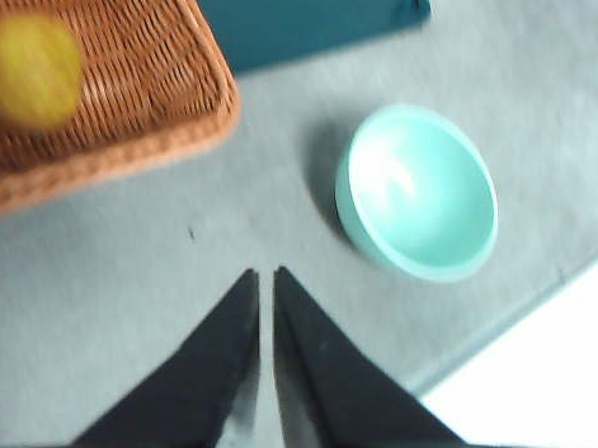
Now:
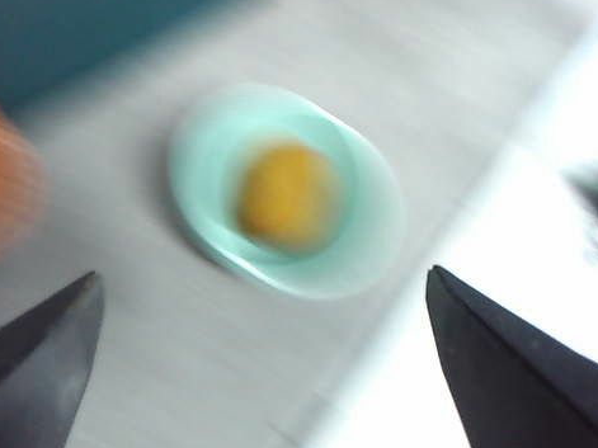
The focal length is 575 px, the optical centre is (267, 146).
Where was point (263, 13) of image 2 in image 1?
[431, 47]
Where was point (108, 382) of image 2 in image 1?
hidden
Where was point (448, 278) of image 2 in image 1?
on the gripper
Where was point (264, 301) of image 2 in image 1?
[384, 283]
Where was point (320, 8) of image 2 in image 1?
[481, 55]
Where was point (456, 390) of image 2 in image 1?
on the gripper
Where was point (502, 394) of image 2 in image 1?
on the gripper
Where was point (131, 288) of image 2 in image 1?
[284, 236]
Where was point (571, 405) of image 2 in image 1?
on the gripper
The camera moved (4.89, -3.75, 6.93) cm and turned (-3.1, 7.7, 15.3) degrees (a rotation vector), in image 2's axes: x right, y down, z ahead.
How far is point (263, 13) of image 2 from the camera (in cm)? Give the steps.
Match in image 1: (431, 47)
Lens distortion: small
Without the rotation = (431, 47) rotated by (3.1, -7.7, -15.3) degrees = (317, -11)
Shift in x = 317 - 263 = 54 px
Pixels from centre = 317 - 267 = 50 px
Depth = (focal length × move right - pixels from centre × move ahead) / shift = (575 × 4.89 - 50 × 6.93) / 54 = (2811.75 - 346.5) / 54 = 2465.25 / 54 = 45.7 cm
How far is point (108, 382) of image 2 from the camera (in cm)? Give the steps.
Match in image 1: hidden, so can't triangulate
Depth ≈ 29.8 cm
